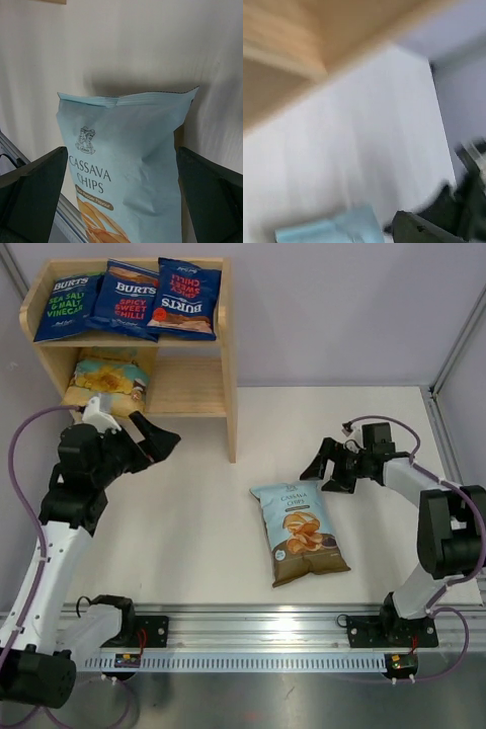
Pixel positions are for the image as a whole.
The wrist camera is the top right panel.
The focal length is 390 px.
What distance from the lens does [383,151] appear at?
74.3cm

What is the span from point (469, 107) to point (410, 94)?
192 mm

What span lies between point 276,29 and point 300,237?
25.0 cm

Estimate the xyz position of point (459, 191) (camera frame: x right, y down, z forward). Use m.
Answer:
(0.114, 0.086, 0.497)

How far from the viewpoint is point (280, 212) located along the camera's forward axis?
0.509 m

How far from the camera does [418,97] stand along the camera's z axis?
3.020 feet

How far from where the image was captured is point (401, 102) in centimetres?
85.6

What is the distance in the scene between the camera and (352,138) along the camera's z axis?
0.687 metres

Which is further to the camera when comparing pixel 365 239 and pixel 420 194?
pixel 420 194

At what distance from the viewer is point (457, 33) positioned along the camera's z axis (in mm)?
976

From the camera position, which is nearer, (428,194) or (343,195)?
(343,195)

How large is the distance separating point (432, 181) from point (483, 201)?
0.333 metres

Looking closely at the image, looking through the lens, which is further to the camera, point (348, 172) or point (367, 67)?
point (367, 67)

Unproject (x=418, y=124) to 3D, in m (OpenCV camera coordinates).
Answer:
(0.112, 0.008, 0.876)

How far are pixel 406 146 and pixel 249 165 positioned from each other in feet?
1.274

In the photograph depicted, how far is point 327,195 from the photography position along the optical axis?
0.591 m

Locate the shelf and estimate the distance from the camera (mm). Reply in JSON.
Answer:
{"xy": [265, 4], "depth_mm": 310}

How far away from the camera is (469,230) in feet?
1.618
